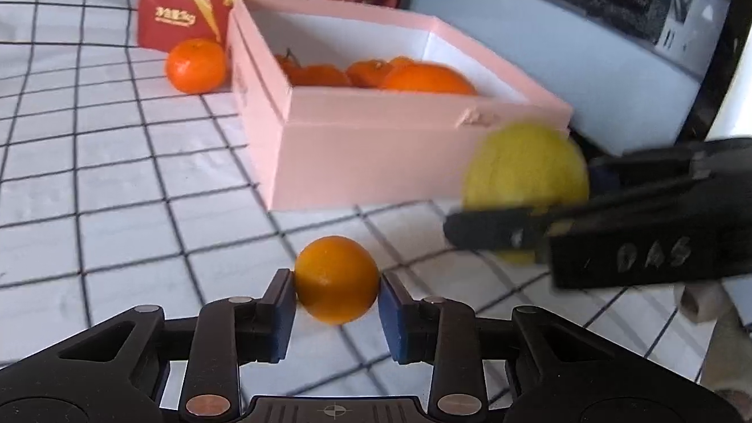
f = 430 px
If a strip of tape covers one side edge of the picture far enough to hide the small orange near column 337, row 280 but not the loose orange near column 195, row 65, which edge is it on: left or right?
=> right
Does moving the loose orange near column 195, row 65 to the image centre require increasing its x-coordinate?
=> yes
